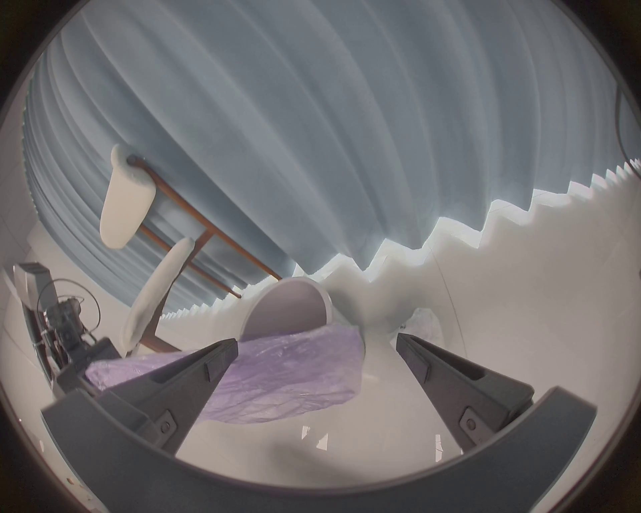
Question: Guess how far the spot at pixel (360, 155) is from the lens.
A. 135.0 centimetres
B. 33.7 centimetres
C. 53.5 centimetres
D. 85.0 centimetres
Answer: B

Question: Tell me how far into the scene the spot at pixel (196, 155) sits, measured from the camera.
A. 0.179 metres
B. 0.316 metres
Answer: B

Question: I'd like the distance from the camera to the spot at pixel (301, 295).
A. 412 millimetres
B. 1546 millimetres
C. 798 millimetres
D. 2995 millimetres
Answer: A

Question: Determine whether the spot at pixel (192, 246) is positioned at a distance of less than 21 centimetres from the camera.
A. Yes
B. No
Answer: B

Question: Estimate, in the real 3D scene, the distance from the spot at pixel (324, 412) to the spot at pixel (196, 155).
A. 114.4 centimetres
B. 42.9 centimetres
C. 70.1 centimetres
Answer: C

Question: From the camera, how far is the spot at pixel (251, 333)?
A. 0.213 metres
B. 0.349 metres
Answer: B

